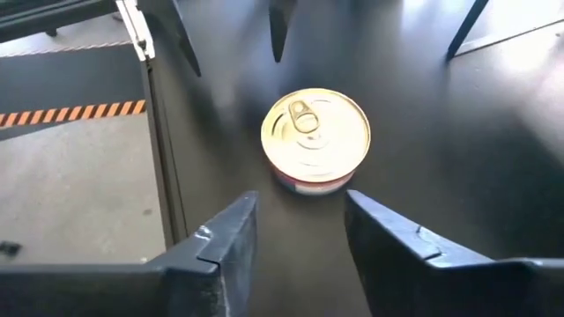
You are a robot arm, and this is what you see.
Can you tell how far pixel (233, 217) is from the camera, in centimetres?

Pixel (233, 217) sits about 8.0 centimetres away.

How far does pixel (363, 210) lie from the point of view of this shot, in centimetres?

It's about 8.6 centimetres away.

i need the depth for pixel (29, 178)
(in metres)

Looks like 1.248 metres.

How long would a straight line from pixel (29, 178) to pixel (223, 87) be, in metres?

That's roughly 1.409 metres.

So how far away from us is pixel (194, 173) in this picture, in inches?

Estimated at 10.8 inches.

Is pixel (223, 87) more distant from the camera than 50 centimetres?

no

